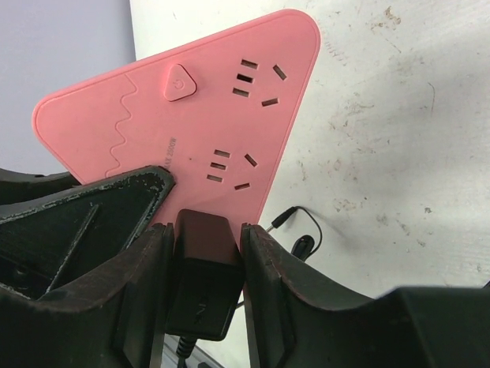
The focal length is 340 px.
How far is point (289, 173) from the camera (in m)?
0.324
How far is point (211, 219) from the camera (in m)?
0.162
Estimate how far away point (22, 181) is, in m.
0.195
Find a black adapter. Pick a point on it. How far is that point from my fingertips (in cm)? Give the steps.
Where the fingertips would meet: at (206, 228), depth: about 14.9 cm
Black adapter: at (207, 273), depth: about 12.4 cm
Forward = object depth - fingertip depth = 12.4 - 14.9 = -2.5 cm
Right of the fingertips: about 0.1 cm
Down from the fingertips: about 1.3 cm
Total distance = sqrt(forward^2 + right^2 + down^2) = sqrt((-2.5)^2 + 0.1^2 + 1.3^2) = 2.8 cm
